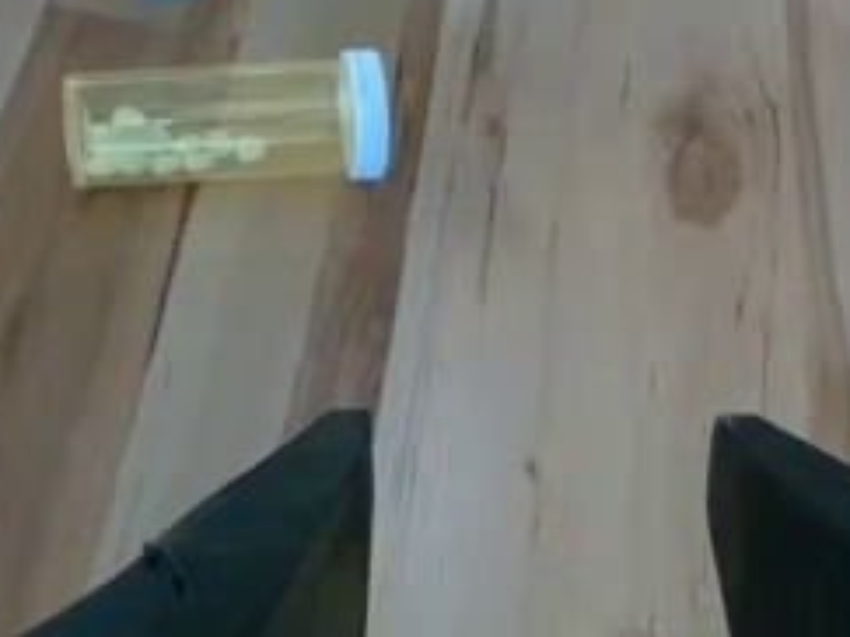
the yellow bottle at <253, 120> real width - 0.9 inches
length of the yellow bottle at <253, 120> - 2.6 inches
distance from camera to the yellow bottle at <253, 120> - 9.4 inches
